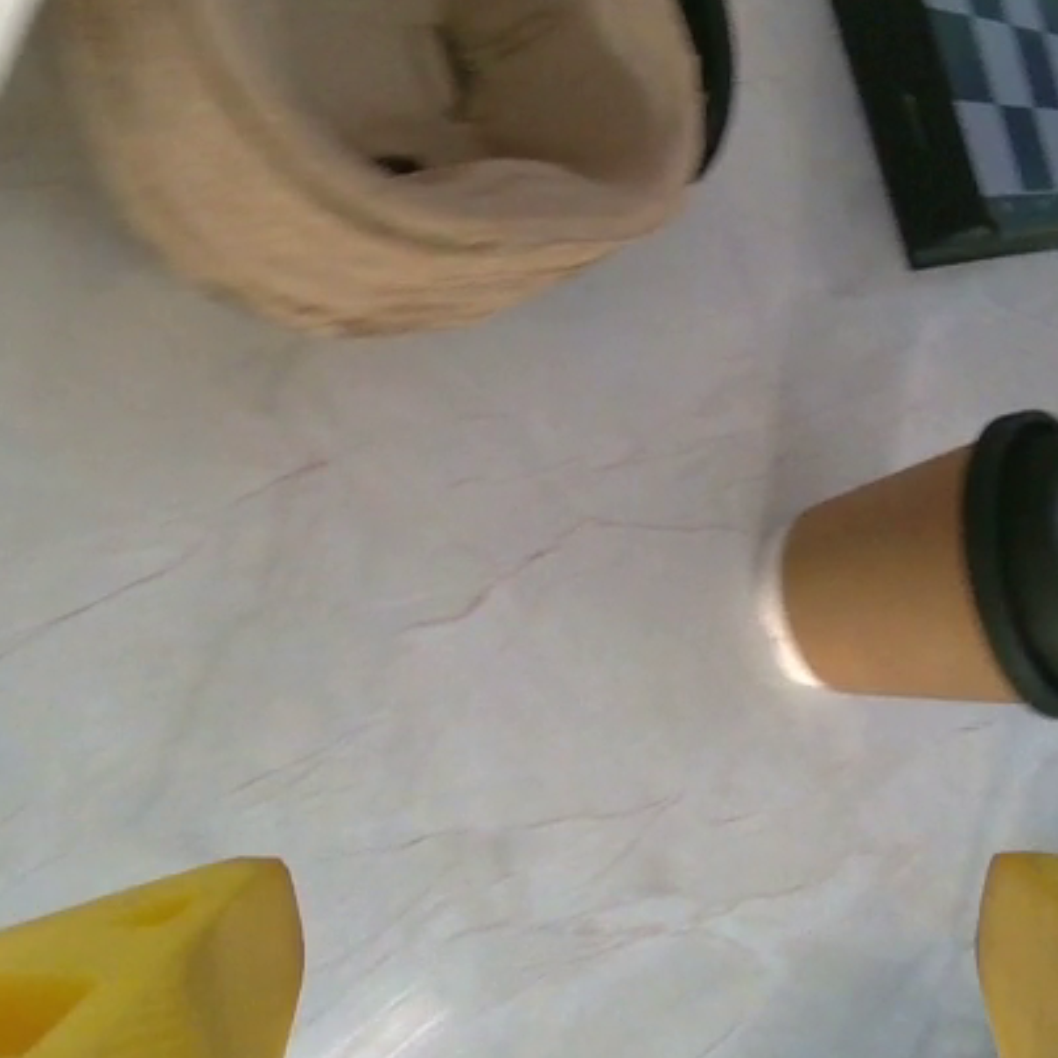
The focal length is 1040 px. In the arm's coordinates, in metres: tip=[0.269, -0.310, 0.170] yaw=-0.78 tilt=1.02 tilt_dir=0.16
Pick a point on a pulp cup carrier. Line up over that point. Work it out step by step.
Pulp cup carrier: at (381, 137)
Going straight down, the gripper lands at: (88, 876)
Gap right in the image: about 0.018 m
Gap up in the image: about 0.143 m
Image right, in the arm's axes = (cos(yaw), sin(yaw)) = (cos(-0.78), sin(-0.78)) = (0.711, -0.703)
Image up, in the arm's axes = (-sin(yaw), cos(yaw)) = (0.703, 0.711)
Move = gap right * image right + gap up * image up = 0.018 * (0.711, -0.703) + 0.143 * (0.703, 0.711) = (0.113, 0.089) m
New position = tip + move = (0.269, -0.310) + (0.113, 0.089) = (0.382, -0.221) m
Distance to move = sqrt(0.113^2 + 0.089^2) = 0.144 m
Lined up before the move (within 0.02 m)? 0.144 >= 0.02, so no
